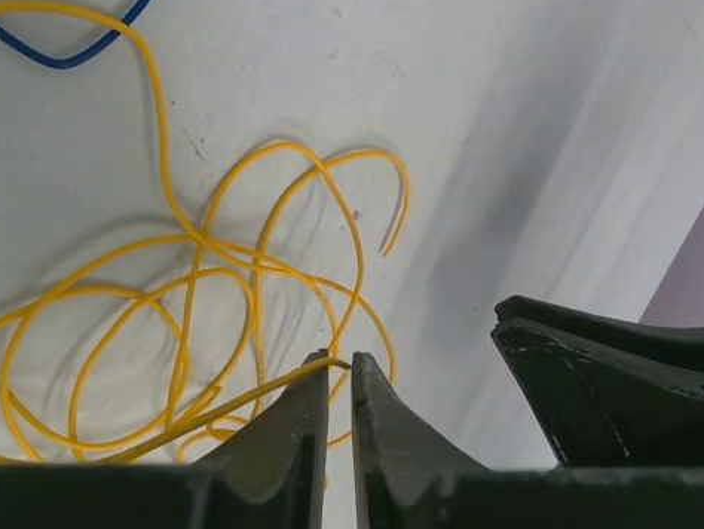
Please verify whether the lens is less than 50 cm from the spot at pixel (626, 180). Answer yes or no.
yes
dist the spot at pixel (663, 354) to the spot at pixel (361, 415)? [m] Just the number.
0.20
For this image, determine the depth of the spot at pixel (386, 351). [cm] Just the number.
26
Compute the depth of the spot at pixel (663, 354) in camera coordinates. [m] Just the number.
0.25
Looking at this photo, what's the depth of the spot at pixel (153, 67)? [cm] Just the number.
13
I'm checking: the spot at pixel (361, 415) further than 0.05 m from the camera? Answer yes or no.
yes
